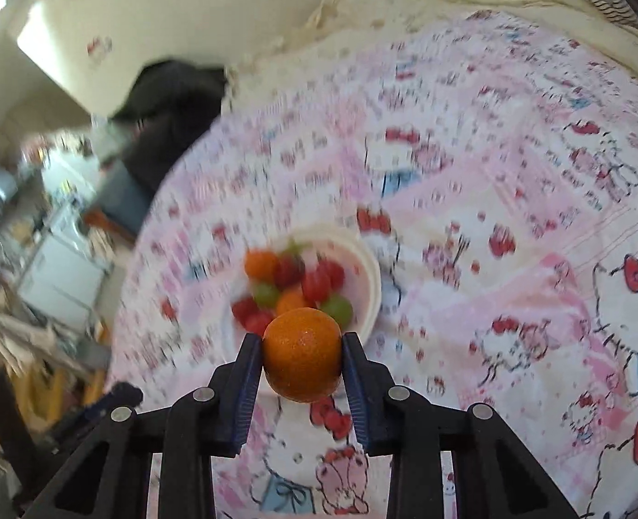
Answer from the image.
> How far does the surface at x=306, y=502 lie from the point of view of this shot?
About 16.9 centimeters.
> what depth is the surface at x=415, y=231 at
About 27.5 centimeters.
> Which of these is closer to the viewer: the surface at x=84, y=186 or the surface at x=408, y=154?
The surface at x=408, y=154.
